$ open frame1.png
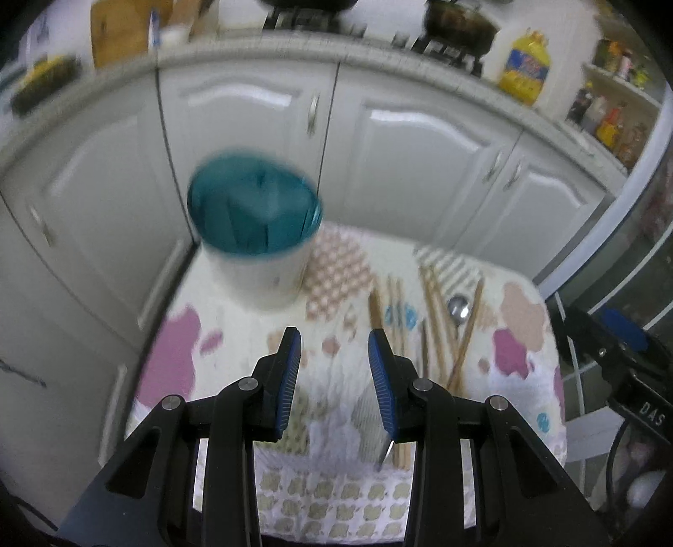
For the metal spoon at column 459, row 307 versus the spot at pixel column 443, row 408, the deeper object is the metal spoon at column 459, row 307.
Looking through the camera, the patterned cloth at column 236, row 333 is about twenty-seven centimetres away.
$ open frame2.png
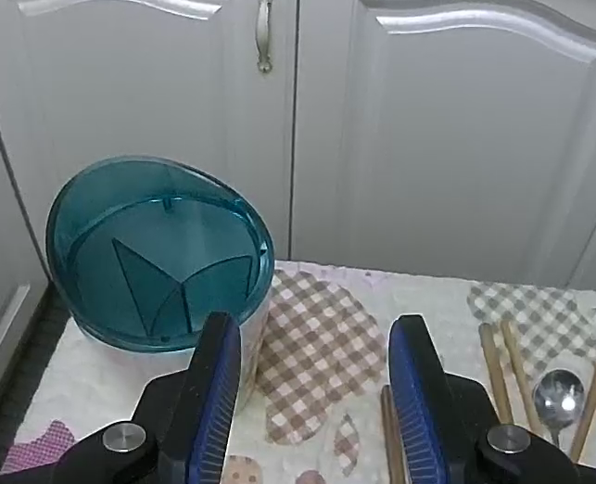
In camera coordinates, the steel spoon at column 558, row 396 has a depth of thirty-five centimetres.
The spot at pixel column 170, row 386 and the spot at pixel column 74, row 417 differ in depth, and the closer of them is the spot at pixel column 170, row 386.
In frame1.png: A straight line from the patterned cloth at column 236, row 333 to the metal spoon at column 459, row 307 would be twenty-eight centimetres long.
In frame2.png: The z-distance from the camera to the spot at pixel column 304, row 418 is thirty-seven centimetres.
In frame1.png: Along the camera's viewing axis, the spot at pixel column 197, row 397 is twenty-two centimetres out.
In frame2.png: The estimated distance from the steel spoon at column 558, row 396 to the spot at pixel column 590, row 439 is four centimetres.
